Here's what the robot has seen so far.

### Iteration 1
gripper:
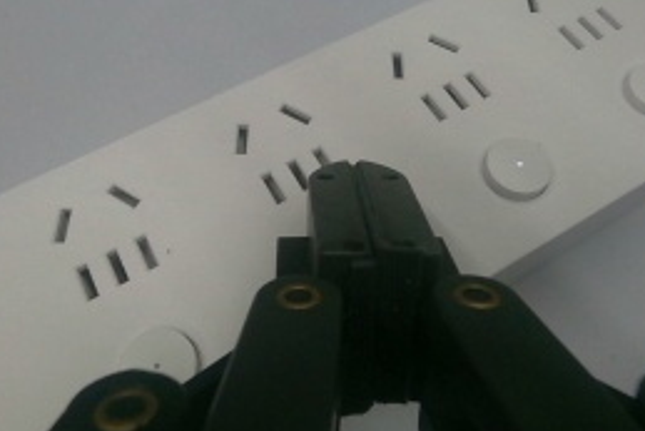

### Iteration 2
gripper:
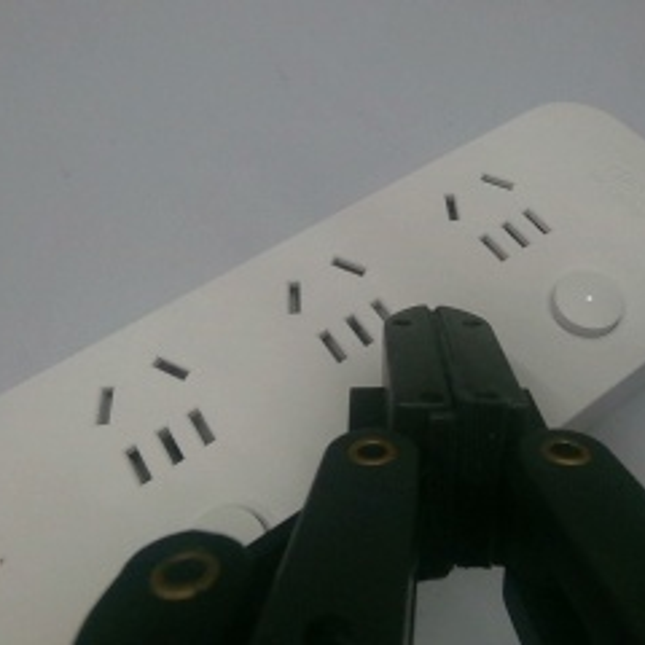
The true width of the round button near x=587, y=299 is 1.4 cm.
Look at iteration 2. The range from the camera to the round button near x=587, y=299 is 12.1 cm.
